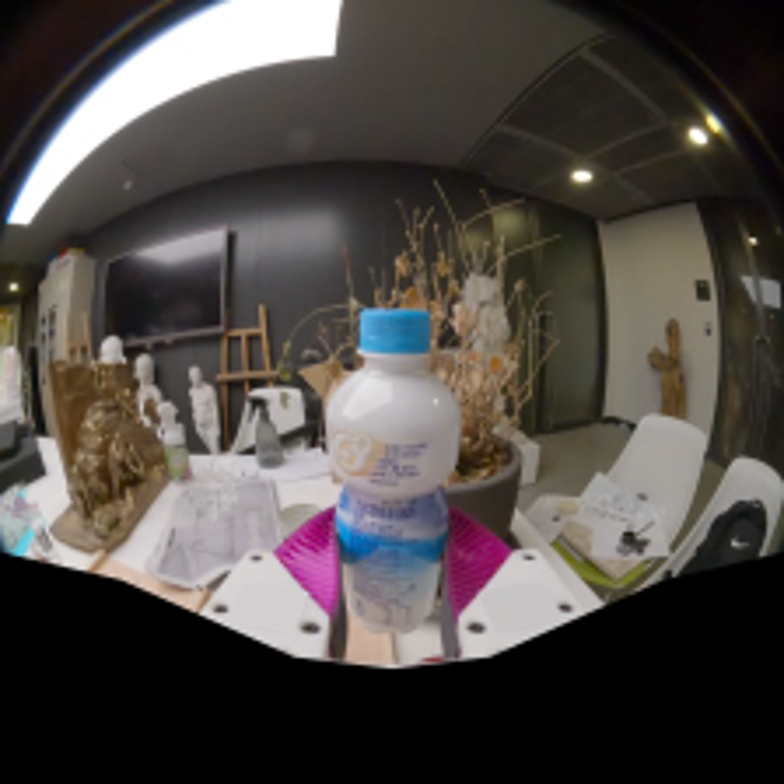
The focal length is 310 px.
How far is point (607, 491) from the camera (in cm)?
92.4
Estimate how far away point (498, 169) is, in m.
2.206
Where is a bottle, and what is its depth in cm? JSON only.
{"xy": [393, 428], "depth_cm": 9.4}
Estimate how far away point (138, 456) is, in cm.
54.7
